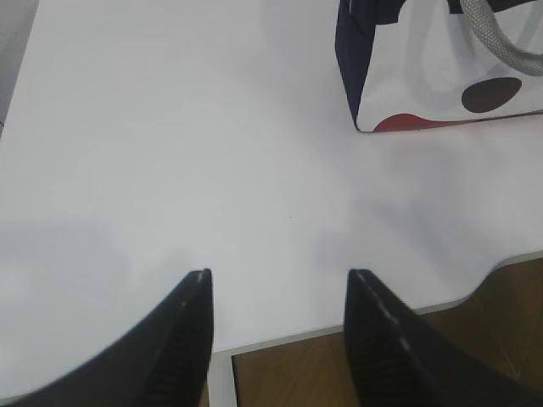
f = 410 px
Determine the lateral and vertical displacement of the end effector required to align it with the grey handle in the gripper frame. In cm, please.
17.7 cm right, 5.3 cm up
The white table leg sits on which side of the fingers, left or right?
left
what correction lines the end effector up with the bag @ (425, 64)? horizontal and vertical
In cm, please.
12.0 cm right, 5.0 cm up
How much do I need to move up or down, in my own frame, to center the gripper on the white table leg (cm)?
17.6 cm down
if the hand moves 7 cm straight ahead, does it still fall short of the white table leg
yes
